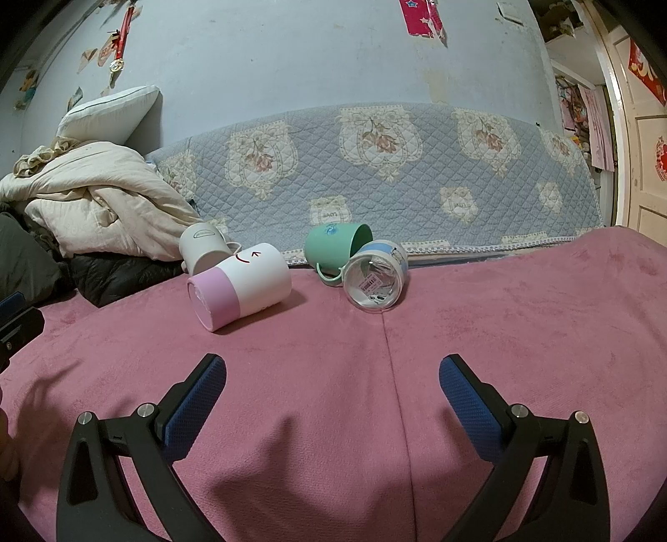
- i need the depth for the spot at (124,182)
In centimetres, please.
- 34.8 centimetres or so.
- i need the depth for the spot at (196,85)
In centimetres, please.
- 55.9 centimetres or so.
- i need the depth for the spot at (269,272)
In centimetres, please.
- 28.2 centimetres or so.
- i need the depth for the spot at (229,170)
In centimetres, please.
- 57.1 centimetres or so.
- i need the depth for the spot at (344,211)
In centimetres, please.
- 54.2 centimetres or so.
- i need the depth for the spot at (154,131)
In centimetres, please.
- 62.0 centimetres or so.
